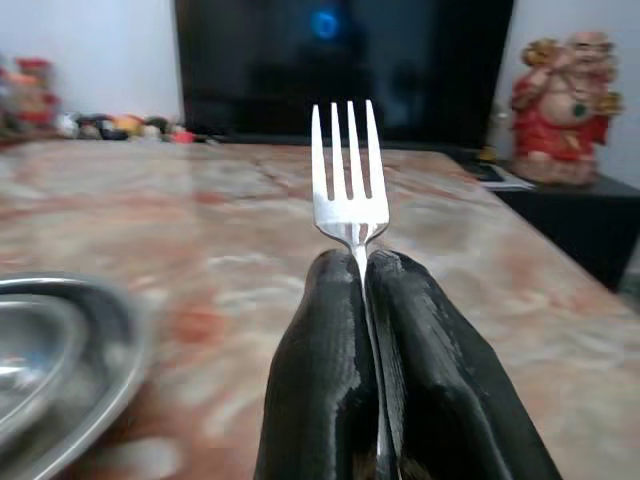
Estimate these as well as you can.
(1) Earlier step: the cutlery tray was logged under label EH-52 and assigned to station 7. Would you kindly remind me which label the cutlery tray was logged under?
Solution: Label EH-52.
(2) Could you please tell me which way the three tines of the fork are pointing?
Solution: The fork actually has four tines, and they are pointing upward.
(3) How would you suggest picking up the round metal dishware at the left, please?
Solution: Please grip it gently by the rim and keep it level so that nothing inside slides out.
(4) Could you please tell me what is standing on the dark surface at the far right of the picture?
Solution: It is a round-bellied figurine with red clothing.
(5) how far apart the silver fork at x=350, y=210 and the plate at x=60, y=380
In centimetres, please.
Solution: ~15.5 cm
